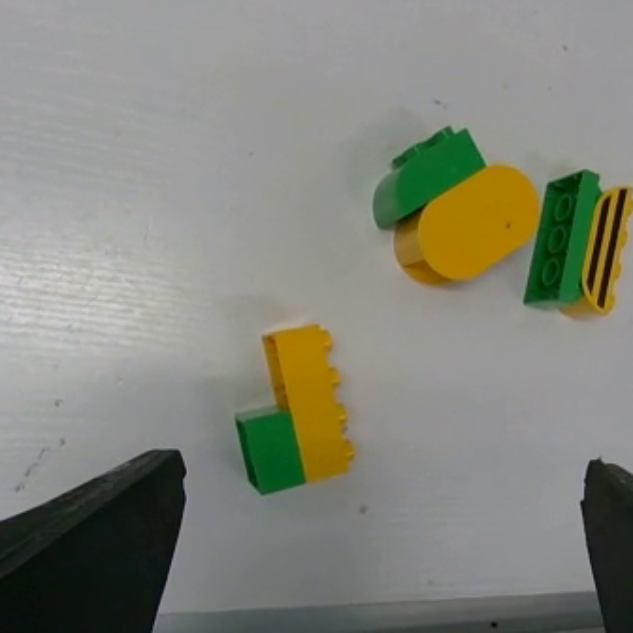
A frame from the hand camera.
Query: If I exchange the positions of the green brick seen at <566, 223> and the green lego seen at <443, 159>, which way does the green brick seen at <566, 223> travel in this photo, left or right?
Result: left
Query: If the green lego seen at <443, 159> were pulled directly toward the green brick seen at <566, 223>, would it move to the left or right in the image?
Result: right
